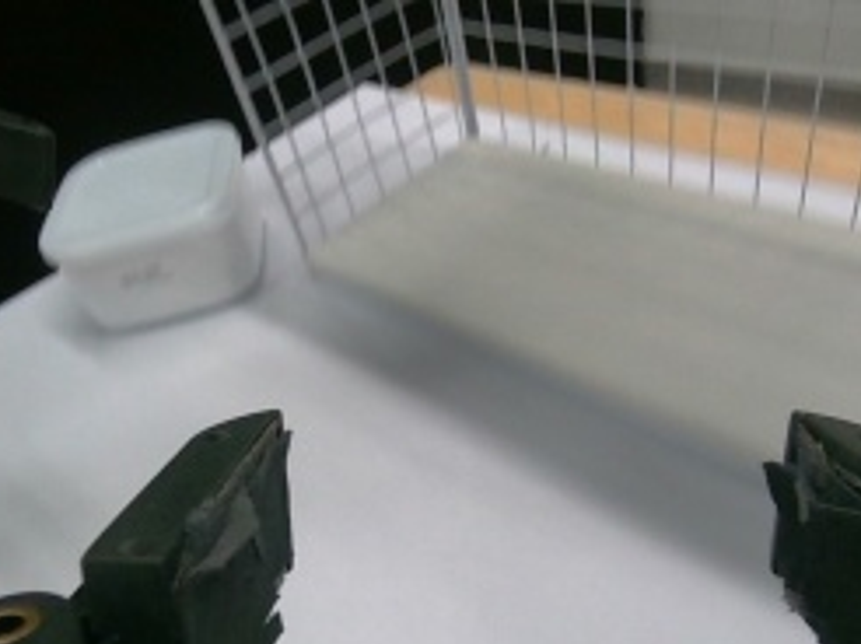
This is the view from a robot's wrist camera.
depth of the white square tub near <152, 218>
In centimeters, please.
41.9 cm
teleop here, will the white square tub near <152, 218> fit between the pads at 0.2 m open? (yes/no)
yes
